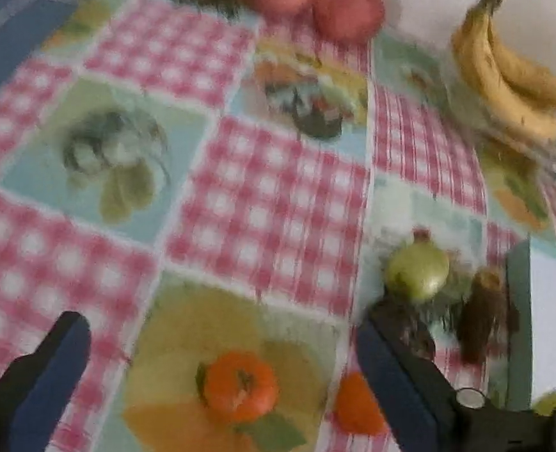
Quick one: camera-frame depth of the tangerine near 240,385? The depth is 7 inches.
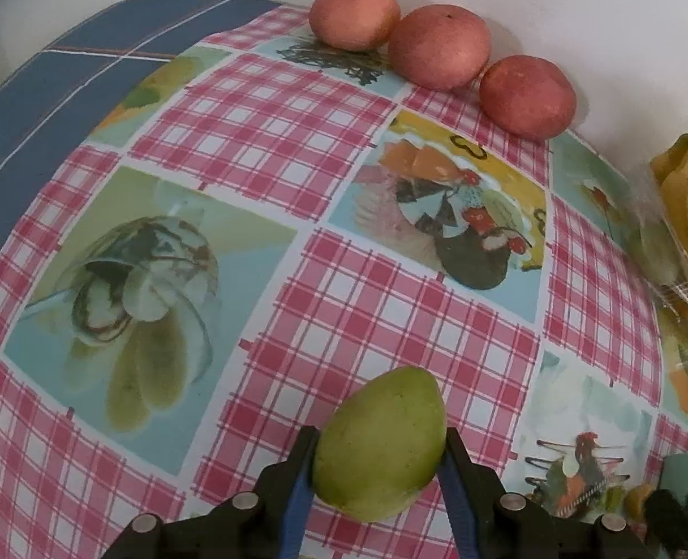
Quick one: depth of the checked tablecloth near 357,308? The depth is 6 inches.
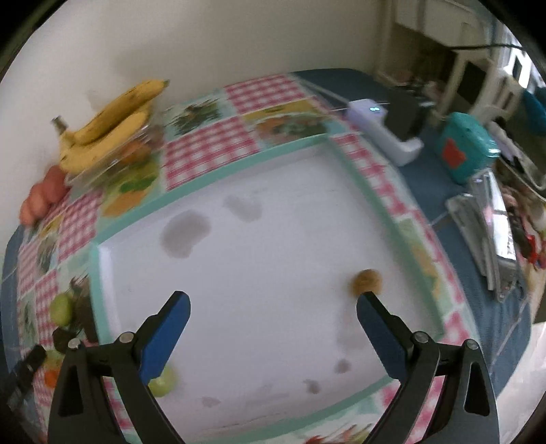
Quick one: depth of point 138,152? The depth is 9 inches.
